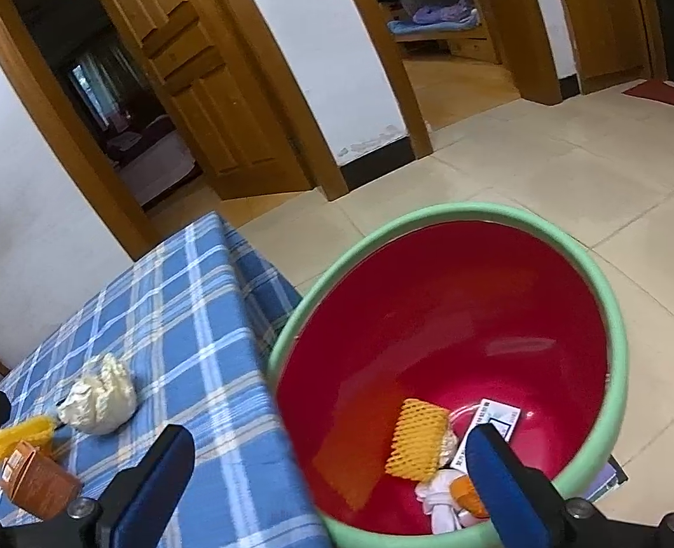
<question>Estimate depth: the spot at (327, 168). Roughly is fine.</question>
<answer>About 1.6 meters.</answer>
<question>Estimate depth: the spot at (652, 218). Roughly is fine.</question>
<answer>About 0.9 meters.</answer>
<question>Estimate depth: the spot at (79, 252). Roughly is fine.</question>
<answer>About 1.5 meters.</answer>
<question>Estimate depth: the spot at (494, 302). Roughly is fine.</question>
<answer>About 0.3 meters.</answer>
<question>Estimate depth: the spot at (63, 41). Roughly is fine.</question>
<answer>About 3.0 meters.</answer>
